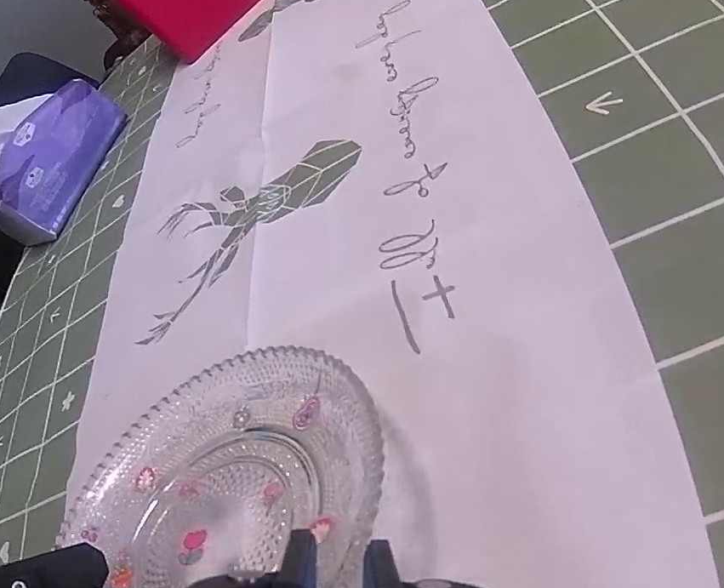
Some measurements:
the surface at (687, 294) distance from lens:
178 millimeters
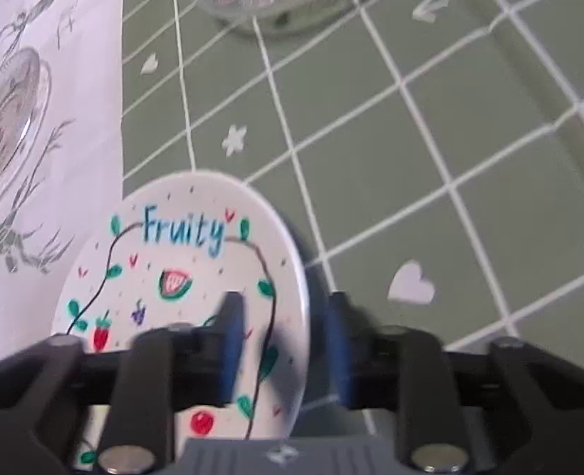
the surface at (327, 386) distance from lens:
154 millimeters
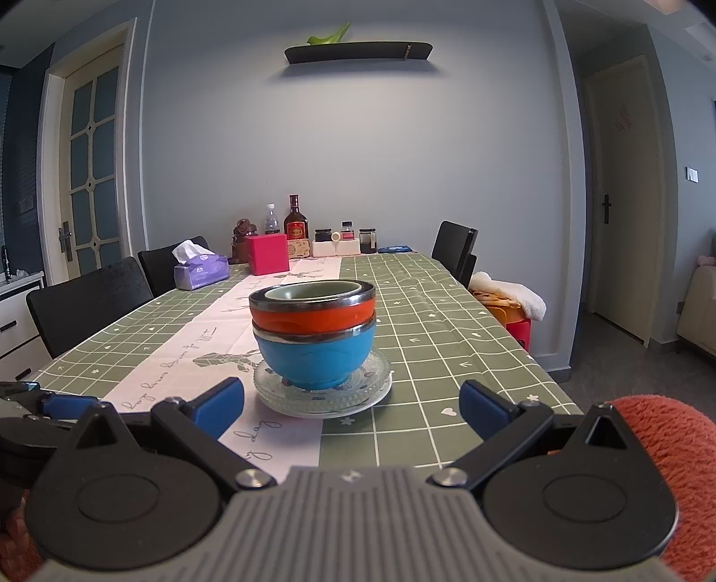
the surface at (574, 58) distance from lens:
1797 millimeters
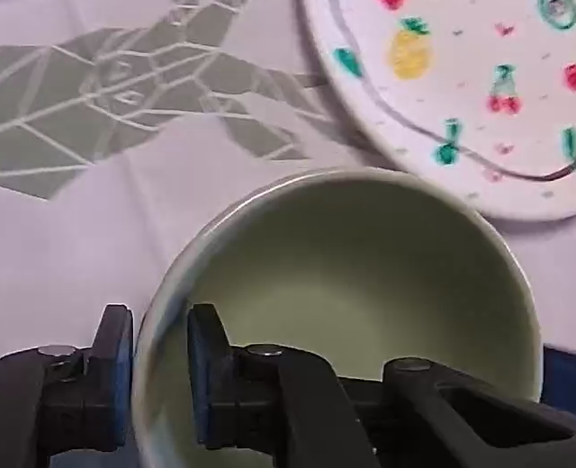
the surface at (103, 52) distance from lens:
191 millimeters
